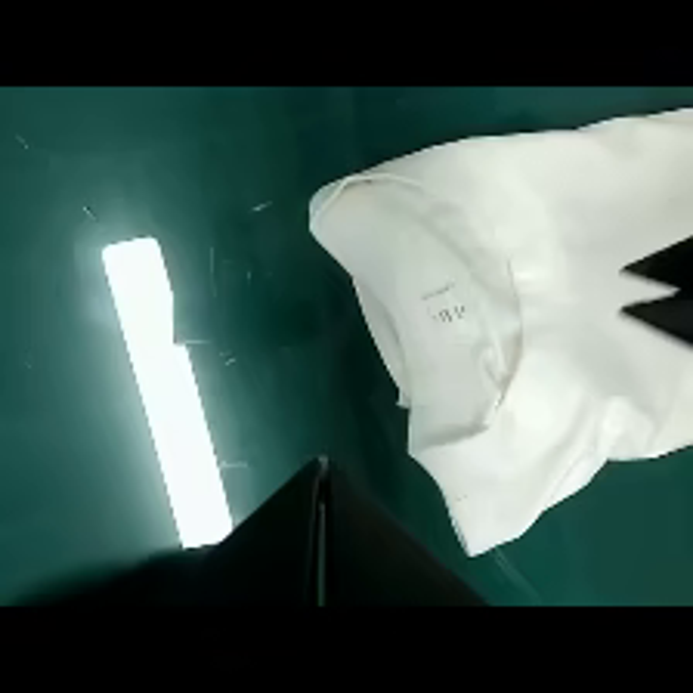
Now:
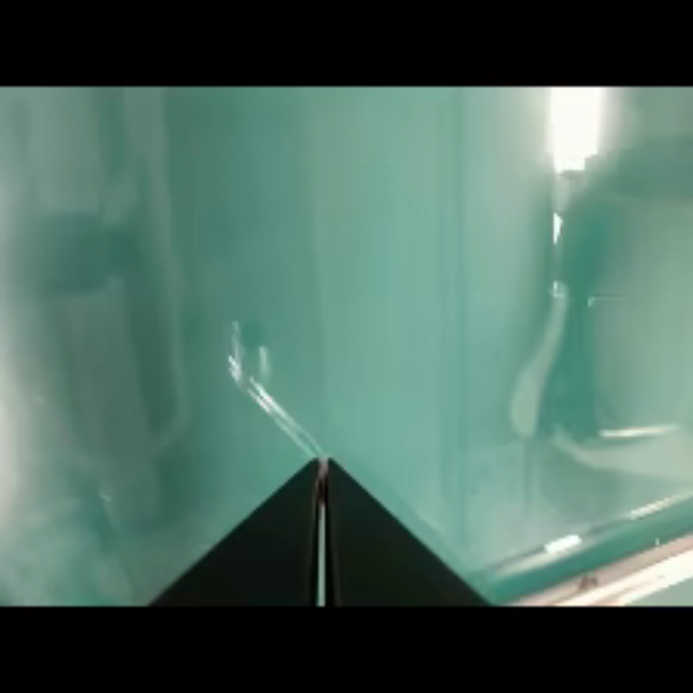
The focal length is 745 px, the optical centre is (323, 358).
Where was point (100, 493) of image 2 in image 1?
out of view
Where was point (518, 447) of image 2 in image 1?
out of view
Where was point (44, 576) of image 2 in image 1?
out of view
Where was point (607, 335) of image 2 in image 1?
out of view
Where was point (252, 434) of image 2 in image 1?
out of view
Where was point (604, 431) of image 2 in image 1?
out of view
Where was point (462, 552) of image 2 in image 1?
out of view
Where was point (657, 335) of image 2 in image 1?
out of view
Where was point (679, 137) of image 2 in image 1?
out of view
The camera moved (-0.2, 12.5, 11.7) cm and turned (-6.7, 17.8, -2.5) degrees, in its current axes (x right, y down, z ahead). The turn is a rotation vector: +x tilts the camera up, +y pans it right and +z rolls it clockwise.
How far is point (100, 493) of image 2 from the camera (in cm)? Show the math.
Match in image 1: out of view, so can't triangulate
Estimated depth ≈ 35.0 cm
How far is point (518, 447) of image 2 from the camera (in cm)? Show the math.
Match in image 1: out of view, so can't triangulate
Estimated depth ≈ 44.1 cm
